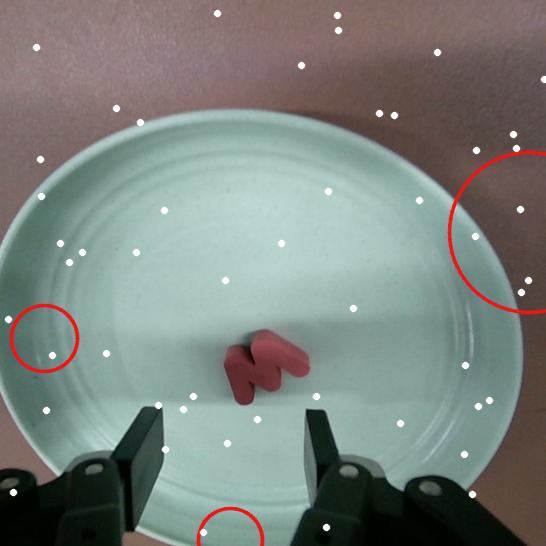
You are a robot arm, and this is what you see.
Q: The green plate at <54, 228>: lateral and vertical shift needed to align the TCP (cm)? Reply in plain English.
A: 6.6 centimeters left and 8.0 centimeters up should do it.
